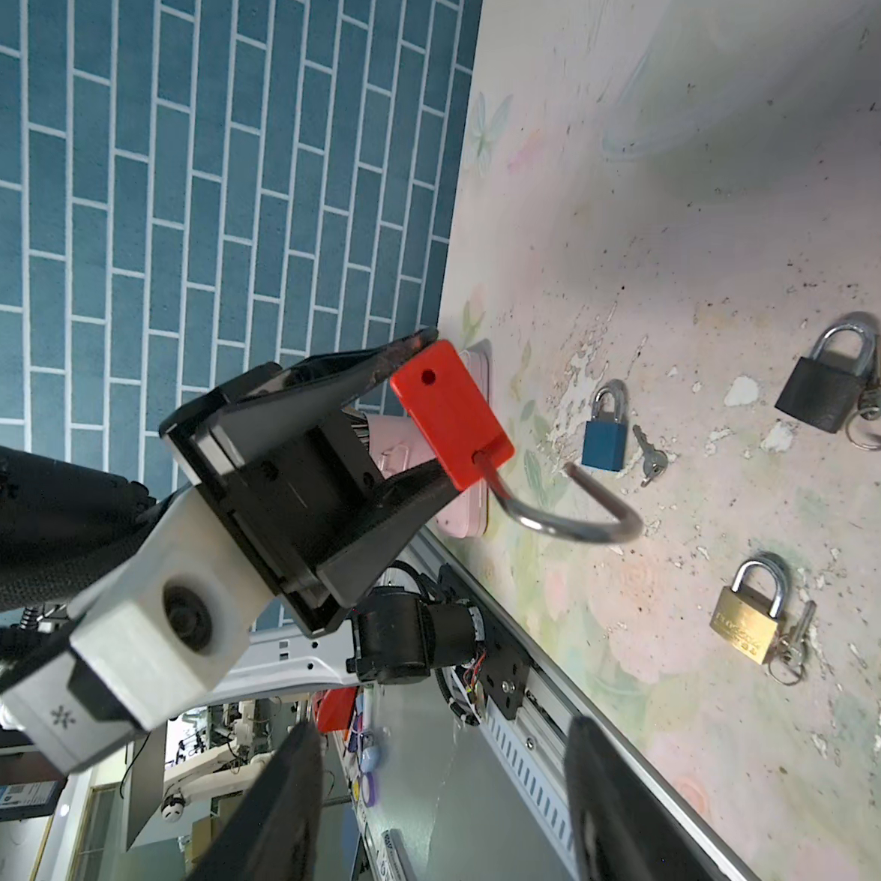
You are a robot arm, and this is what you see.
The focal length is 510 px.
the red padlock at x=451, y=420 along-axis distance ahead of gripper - 75 millimeters
